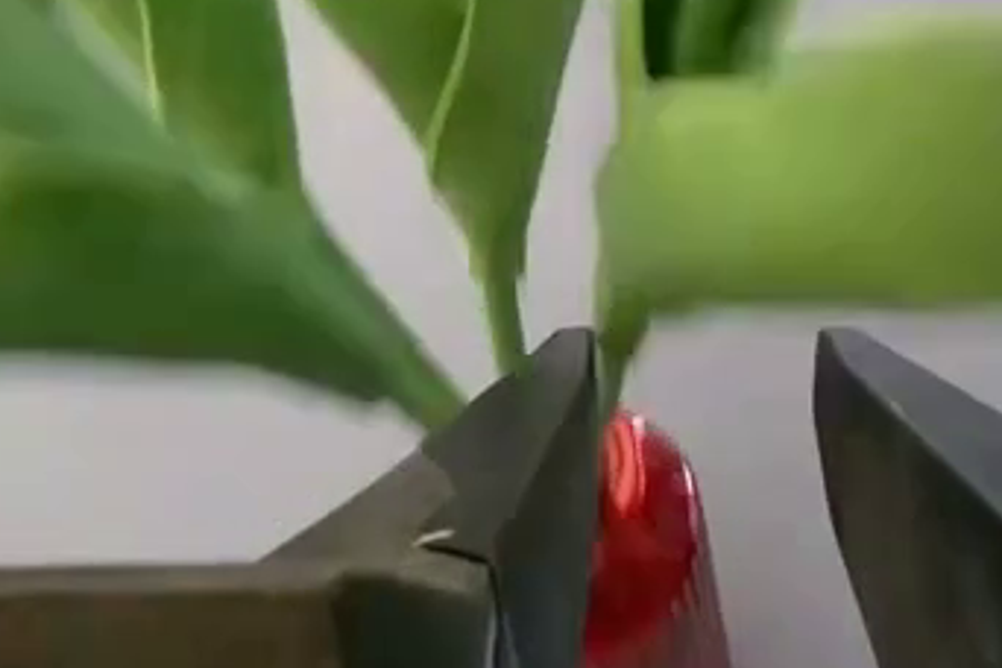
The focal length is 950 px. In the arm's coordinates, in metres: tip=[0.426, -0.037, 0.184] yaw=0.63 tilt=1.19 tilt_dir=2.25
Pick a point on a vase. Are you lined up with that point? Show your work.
Vase: pixel (640, 531)
Spot straight below the gripper: (706, 377)
Offset right in the picture ≈ -0.015 m
Offset up in the picture ≈ 0.018 m (measured parallel to the ground, though from here the point appears below the landing spot)
Picture right, in the arm's axes = (cos(yaw), sin(yaw)) = (cos(0.63), sin(0.63)) = (0.808, 0.589)
Picture up, in the arm's axes = (-sin(yaw), cos(yaw)) = (-0.589, 0.808)
Move = offset right × picture right + offset up × picture up = -0.015 × (0.808, 0.589) + 0.018 × (-0.589, 0.808) = (-0.023, 0.006) m
New position = tip + move = (0.426, -0.037) + (-0.023, 0.006) = (0.403, -0.031) m
Length of the move = √((-0.023)² + 0.006²) = 0.024 m
Lined up (within 0.02 m)? 0.024 ≥ 0.02, so no
